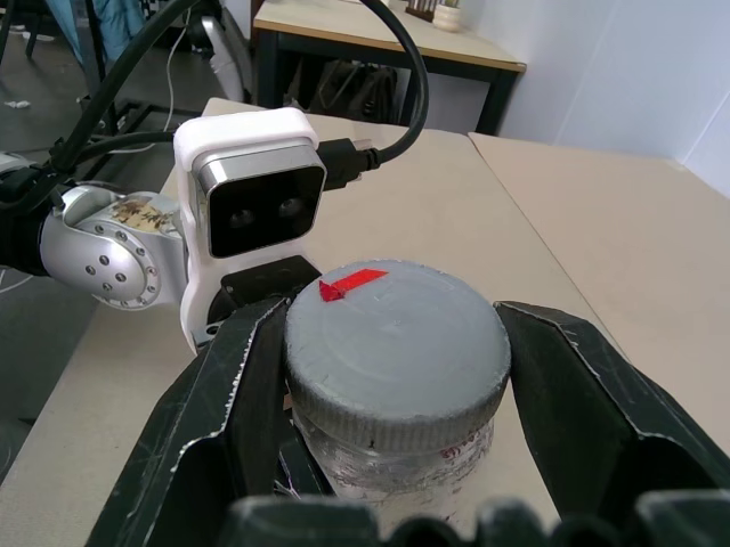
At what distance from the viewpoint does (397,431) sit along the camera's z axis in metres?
0.08

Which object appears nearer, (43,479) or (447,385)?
(447,385)

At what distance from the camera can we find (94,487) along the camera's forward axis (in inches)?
9.24

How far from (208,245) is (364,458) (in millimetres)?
101

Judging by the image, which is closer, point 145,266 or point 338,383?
point 338,383

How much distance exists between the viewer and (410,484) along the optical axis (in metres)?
0.09

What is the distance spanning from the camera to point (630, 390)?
0.207 feet

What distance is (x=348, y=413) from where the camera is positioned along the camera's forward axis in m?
0.08

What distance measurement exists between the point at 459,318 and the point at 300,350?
0.03 metres

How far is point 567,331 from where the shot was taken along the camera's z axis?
0.08 metres

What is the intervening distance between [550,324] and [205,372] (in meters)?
0.06

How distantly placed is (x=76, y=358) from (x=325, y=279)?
0.871 feet

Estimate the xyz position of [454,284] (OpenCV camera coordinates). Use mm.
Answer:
(23, 4, 106)

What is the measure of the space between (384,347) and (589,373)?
0.04m

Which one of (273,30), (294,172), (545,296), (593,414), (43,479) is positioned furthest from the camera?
(273,30)

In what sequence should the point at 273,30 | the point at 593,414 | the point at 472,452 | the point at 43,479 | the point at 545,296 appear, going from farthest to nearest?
the point at 273,30, the point at 545,296, the point at 43,479, the point at 472,452, the point at 593,414

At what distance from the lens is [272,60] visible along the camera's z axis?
1.23 m

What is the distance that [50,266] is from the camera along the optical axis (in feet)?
0.81

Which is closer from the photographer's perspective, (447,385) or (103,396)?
(447,385)

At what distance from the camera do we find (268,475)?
0.250 feet

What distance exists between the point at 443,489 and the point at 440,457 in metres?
0.02

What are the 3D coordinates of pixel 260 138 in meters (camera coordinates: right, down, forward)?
(-0.031, -0.043, 0.146)

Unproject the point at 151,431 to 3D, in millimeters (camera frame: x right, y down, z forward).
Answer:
(-28, 22, 61)
